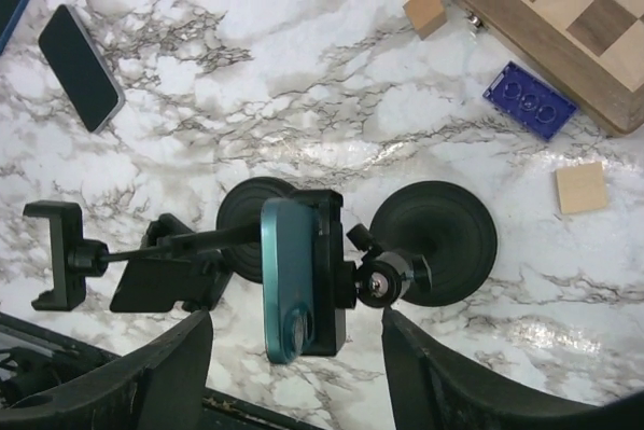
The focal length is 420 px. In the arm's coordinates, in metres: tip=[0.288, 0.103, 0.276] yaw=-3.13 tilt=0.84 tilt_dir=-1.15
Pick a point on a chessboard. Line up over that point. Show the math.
Chessboard: at (592, 47)
Where the gripper would land: (368, 278)
Gap right in the image ≈ 0.120 m
Gap up in the image ≈ 0.149 m
Image right, in the arm's axes = (cos(yaw), sin(yaw)) = (cos(-3.13), sin(-3.13)) = (-1.000, -0.012)
Image up, in the arm's axes = (-sin(yaw), cos(yaw)) = (0.012, -1.000)
Move = gap right · image right + gap up · image up = 0.120 · (-1.000, -0.012) + 0.149 · (0.012, -1.000) = (-0.118, -0.150) m
Target = tip + move = (0.288, 0.103) + (-0.118, -0.150) = (0.170, -0.047) m
Distance to move = √((-0.118)² + (-0.150)²) = 0.191 m
Lined up already (within 0.02 m)? 0.191 ≥ 0.02, so no
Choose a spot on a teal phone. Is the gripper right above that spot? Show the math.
Teal phone: at (288, 221)
Where the gripper would land: (368, 278)
Gap right in the image ≈ -0.021 m
Gap up in the image ≈ 0.032 m
Image right, in the arm's axes = (cos(yaw), sin(yaw)) = (cos(-3.13), sin(-3.13)) = (-1.000, -0.012)
Image up, in the arm's axes = (-sin(yaw), cos(yaw)) = (0.012, -1.000)
Move = gap right · image right + gap up · image up = -0.021 · (-1.000, -0.012) + 0.032 · (0.012, -1.000) = (0.021, -0.032) m
Target = tip + move = (0.288, 0.103) + (0.021, -0.032) = (0.309, 0.071) m
Distance to move = √(0.021² + (-0.032)²) = 0.038 m
Lined up (within 0.02 m)? 0.038 ≥ 0.02, so no
